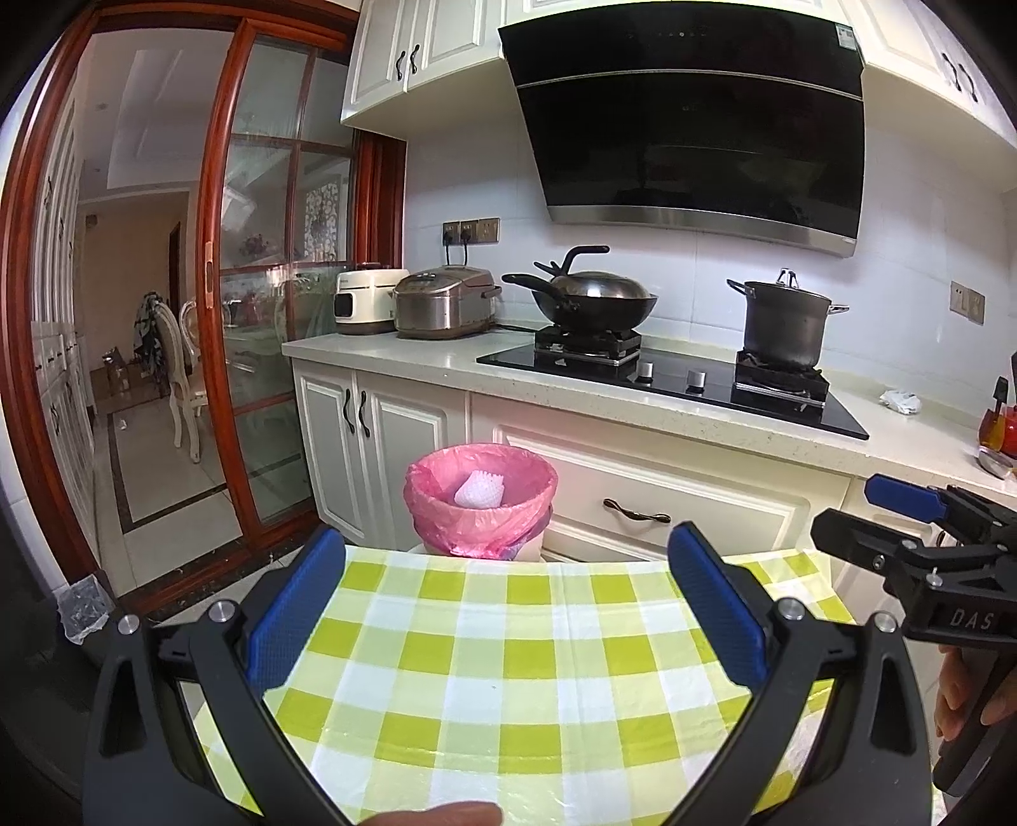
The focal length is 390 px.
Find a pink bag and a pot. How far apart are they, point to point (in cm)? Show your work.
Pink bag: at (461, 532), depth ≈ 54.4 cm
Pot: at (785, 316), depth ≈ 60.7 cm
Offset in the image plane ≈ 71.0 cm
Depth offset = 60.7 − 54.4 = 6.3 cm
Distance = √(offset in the image plane² + depth offset²) = √(71.0² + 6.3²) = 71.3 cm
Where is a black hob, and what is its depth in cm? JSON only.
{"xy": [817, 408], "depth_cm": 58.4}
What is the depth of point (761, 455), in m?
0.524
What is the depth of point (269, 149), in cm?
98.1
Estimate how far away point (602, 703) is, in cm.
31.2
